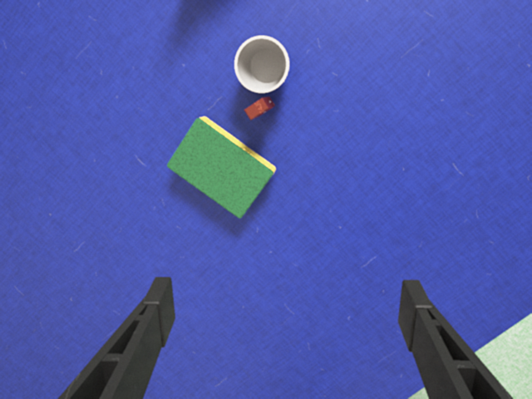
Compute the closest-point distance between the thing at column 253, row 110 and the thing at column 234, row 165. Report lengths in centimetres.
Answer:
3.2 cm.
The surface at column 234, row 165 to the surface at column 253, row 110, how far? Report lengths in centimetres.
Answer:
6.5 cm.
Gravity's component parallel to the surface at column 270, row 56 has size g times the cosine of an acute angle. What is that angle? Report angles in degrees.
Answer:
90°.
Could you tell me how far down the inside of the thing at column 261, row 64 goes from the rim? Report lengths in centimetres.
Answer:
3.5 cm.
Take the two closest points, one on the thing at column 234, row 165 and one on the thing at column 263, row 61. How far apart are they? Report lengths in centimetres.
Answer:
5.1 cm.
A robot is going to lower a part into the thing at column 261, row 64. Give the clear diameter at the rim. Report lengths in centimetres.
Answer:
4.3 cm.
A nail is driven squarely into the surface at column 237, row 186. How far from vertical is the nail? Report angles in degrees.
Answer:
0°.
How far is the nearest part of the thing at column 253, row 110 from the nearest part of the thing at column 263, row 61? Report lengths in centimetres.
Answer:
0.4 cm.
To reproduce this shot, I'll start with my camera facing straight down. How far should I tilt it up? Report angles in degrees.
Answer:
16°.
